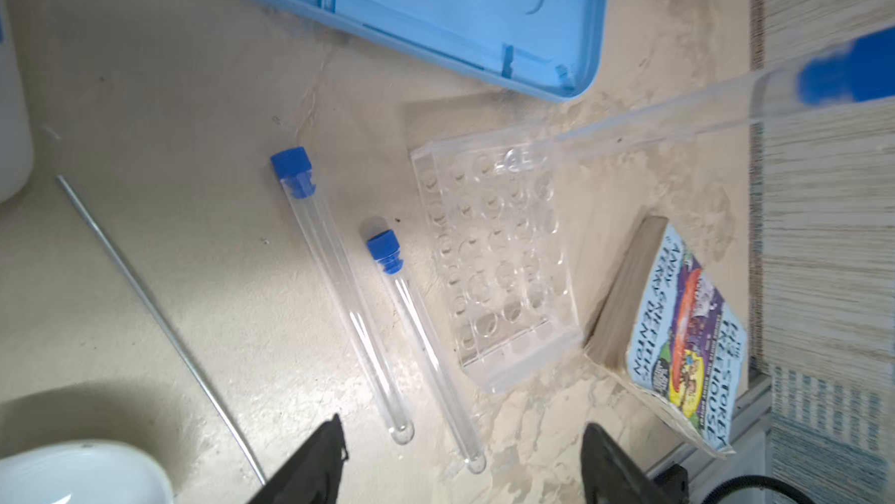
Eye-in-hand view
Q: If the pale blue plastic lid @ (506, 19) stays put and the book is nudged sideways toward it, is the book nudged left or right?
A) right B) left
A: B) left
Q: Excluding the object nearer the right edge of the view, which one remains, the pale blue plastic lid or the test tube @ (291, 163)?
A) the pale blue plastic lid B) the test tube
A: B) the test tube
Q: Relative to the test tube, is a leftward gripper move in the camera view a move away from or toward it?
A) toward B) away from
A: A) toward
